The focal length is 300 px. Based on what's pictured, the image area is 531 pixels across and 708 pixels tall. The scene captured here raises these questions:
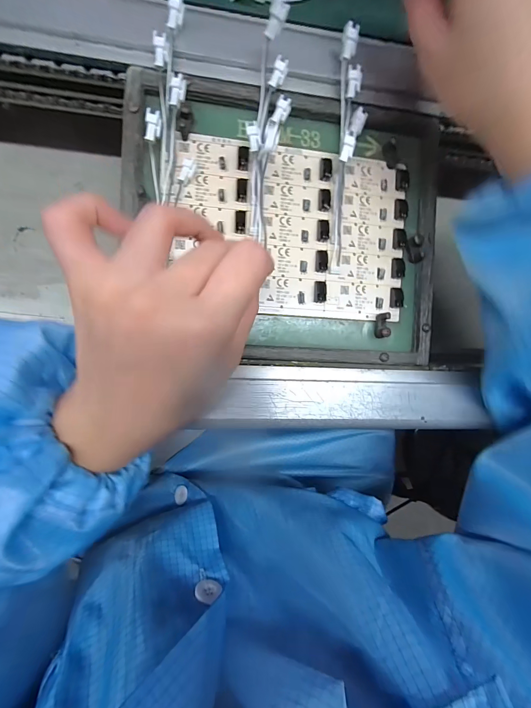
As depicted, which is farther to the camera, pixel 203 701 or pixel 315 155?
pixel 315 155

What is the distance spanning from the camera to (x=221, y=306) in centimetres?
12.6

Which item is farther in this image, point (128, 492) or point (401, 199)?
point (401, 199)

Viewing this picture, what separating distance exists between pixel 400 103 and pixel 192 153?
17.0 cm

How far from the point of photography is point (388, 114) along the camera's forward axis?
0.802 ft

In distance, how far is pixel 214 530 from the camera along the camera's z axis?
0.27m

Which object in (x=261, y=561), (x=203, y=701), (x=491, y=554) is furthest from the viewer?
(x=261, y=561)

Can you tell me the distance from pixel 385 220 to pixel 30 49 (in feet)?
0.93

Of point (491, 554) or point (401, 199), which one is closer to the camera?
point (491, 554)

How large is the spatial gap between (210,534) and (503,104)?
356mm

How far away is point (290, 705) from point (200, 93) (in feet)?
1.23

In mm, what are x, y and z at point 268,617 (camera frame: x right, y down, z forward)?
(2, 186, 212)

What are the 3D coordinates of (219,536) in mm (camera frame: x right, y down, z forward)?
(-40, 160, 263)

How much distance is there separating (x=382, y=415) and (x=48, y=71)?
1.172 feet

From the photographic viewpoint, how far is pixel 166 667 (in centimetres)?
15.1

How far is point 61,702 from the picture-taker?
162 millimetres

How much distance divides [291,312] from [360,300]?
0.194ft

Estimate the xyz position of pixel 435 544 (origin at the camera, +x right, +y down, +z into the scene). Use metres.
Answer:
(0.134, 0.149, 0.235)

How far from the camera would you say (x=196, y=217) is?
0.16 meters

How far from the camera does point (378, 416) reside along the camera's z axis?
23.9 centimetres

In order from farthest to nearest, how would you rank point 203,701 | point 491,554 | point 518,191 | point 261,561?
point 261,561, point 491,554, point 518,191, point 203,701

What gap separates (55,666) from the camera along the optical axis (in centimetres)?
18.1

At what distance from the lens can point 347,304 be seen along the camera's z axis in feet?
0.80
